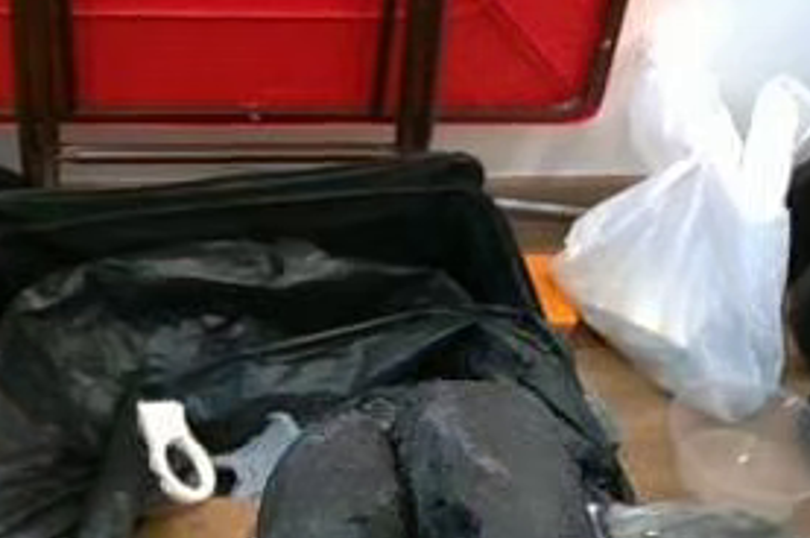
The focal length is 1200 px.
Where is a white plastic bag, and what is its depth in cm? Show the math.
Location: (671, 270)
Opposite edges: (658, 379), (708, 71)
Span in pixels = √((708 − 658)² + (379 − 71)²) = 312 px
Real span ≈ 34.1 cm
Distance from the camera = focal length × real span ÷ span in pixels = 1200 × 34.1 ÷ 312 = 131.2 cm
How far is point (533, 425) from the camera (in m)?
0.098
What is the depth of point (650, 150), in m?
1.337
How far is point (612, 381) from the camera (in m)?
1.312
